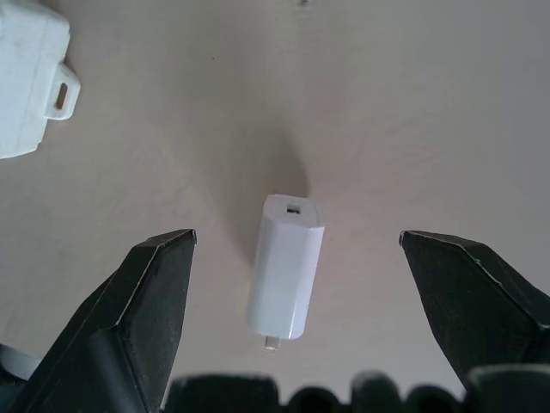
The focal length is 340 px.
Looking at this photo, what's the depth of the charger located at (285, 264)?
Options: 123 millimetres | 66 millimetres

123 millimetres

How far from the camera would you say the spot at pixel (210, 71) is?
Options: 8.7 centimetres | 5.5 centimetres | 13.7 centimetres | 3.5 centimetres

13.7 centimetres

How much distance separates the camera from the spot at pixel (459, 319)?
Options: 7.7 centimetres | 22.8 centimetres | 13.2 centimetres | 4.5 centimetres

7.7 centimetres

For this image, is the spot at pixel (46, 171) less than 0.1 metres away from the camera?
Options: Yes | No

No

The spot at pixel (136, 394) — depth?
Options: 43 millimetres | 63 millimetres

63 millimetres

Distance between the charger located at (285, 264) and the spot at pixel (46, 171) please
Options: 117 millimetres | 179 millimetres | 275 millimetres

117 millimetres

